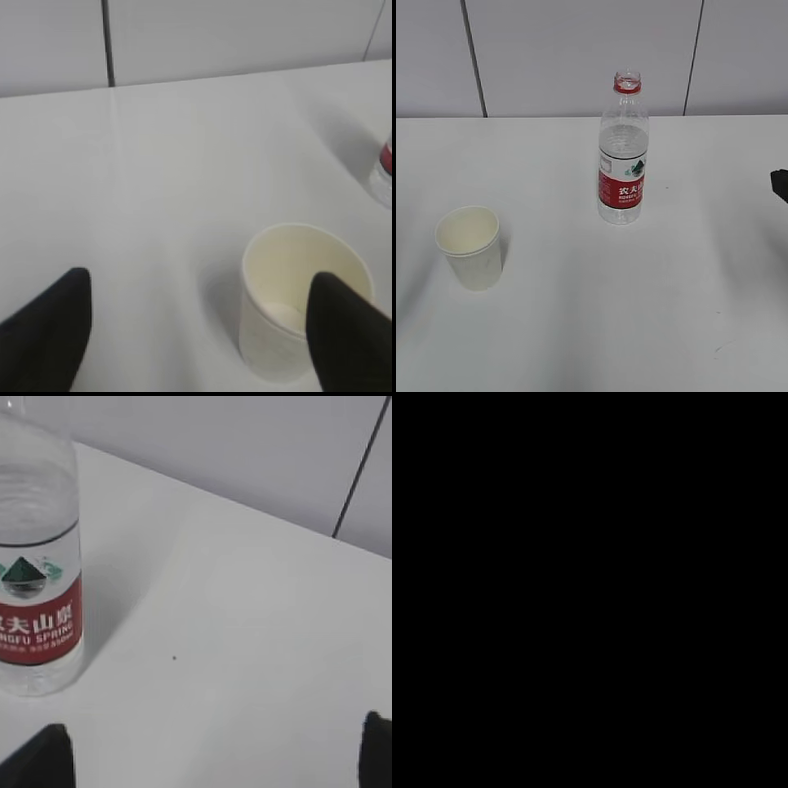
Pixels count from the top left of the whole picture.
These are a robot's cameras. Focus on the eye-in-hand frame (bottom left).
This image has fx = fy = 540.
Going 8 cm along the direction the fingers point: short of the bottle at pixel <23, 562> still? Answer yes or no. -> yes
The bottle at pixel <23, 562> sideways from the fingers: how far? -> That's 91 mm left.
